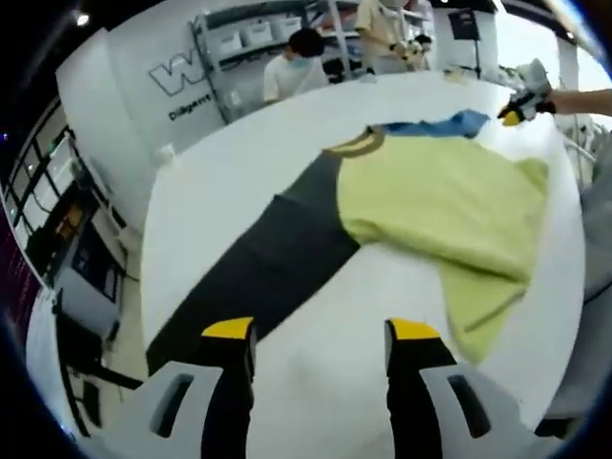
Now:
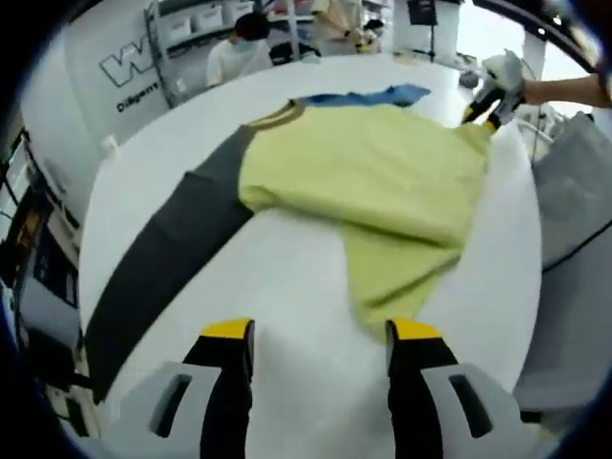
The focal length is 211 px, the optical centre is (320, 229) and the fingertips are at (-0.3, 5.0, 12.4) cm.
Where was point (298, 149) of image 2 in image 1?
[389, 181]
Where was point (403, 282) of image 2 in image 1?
[485, 312]
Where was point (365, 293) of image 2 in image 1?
[459, 322]
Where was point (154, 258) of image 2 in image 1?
[247, 281]
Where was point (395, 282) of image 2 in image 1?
[480, 312]
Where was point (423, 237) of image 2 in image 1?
[500, 273]
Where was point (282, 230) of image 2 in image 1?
[388, 264]
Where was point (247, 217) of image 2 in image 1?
[354, 249]
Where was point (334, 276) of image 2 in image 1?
[435, 307]
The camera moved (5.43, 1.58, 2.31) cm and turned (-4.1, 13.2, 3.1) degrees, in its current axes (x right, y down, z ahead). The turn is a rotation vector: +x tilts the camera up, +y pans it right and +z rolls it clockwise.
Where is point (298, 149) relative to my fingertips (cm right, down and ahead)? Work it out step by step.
Match in image 1: (389, 181)
Lens distortion: too large to triangulate
Depth ≈ 25.9 cm
Right of the camera ≈ -2.9 cm
Down from the camera ≈ -10.5 cm
Offset = (right, down, depth) − fingertips = (-2.9, -10.5, 25.9) − (-0.3, 5.0, 12.4) = (-2.6, -15.5, 13.5) cm
Is that point where the fingertips would close? no
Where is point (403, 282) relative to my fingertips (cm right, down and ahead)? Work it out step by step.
Match in image 1: (485, 312)
Lens distortion: too large to triangulate
Depth ≈ 14.6 cm
Right of the camera ≈ 6.2 cm
Down from the camera ≈ 4.0 cm
Offset = (right, down, depth) − fingertips = (6.2, 4.0, 14.6) − (-0.3, 5.0, 12.4) = (6.5, -1.0, 2.2) cm
Is that point where the fingertips would close? no
